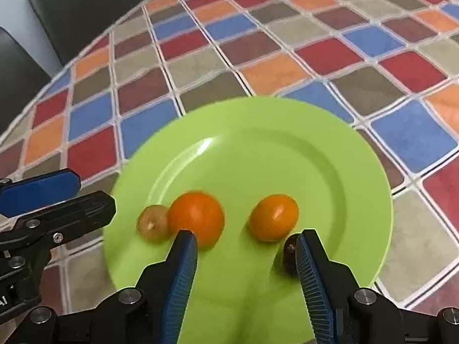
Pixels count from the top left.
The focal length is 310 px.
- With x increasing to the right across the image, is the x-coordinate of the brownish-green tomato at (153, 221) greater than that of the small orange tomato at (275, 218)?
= no
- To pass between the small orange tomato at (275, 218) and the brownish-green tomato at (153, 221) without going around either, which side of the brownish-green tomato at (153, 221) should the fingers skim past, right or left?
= right
